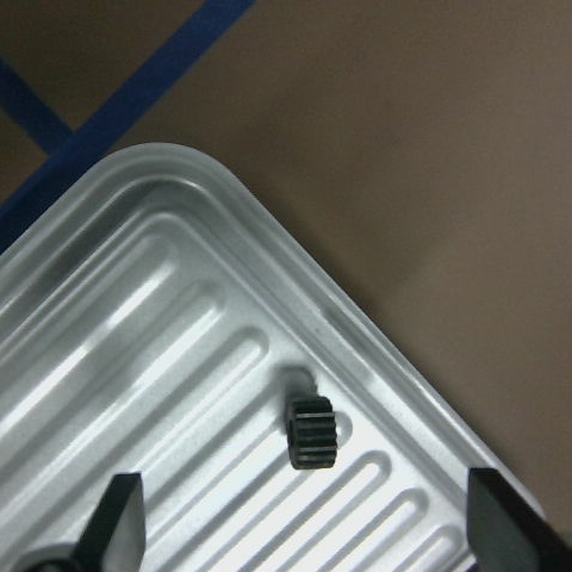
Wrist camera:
The side offset from the fingertips to the ribbed metal tray located at [57, 393] works out to seventy-five millimetres left.
The forward distance from the fingertips along the gripper's axis to the ribbed metal tray located at [57, 393] is thirteen millimetres.
Measured in the wrist cam image, the ribbed metal tray located at [57, 393]'s vertical distance from the end effector's aim line is twenty-three millimetres up.
